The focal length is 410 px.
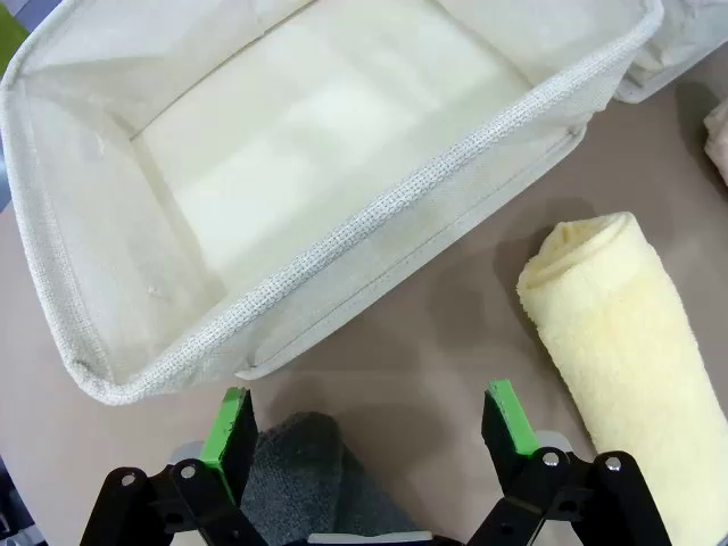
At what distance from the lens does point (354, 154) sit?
25.0 cm

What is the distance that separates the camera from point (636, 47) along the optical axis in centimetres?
11.0

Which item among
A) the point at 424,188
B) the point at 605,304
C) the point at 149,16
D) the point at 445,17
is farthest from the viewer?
the point at 445,17

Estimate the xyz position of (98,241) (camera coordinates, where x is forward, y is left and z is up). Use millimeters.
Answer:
(162, 121, 17)

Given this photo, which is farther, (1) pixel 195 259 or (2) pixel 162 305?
(1) pixel 195 259

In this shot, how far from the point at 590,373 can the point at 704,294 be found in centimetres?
13.6

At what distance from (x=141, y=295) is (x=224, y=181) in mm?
114

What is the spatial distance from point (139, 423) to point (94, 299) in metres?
0.159

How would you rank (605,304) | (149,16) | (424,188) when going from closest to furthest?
(424,188), (605,304), (149,16)

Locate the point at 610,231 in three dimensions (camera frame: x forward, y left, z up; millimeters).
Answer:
(168, -115, 22)

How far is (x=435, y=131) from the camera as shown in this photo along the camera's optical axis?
9.65 inches

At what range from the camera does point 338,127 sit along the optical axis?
25.3 cm

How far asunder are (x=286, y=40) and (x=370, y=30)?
2.45 inches

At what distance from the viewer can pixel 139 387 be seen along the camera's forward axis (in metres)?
0.116

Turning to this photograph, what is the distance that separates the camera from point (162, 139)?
0.268 m

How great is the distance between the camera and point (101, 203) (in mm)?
181

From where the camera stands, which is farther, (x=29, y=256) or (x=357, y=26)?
(x=357, y=26)

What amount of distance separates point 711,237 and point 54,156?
1.327ft

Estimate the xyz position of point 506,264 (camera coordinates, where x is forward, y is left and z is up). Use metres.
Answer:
(0.235, -0.085, 0.009)

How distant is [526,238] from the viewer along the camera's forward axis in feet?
0.771

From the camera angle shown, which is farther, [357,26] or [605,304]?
[357,26]

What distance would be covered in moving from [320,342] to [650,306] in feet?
0.598

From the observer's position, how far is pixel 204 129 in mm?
265
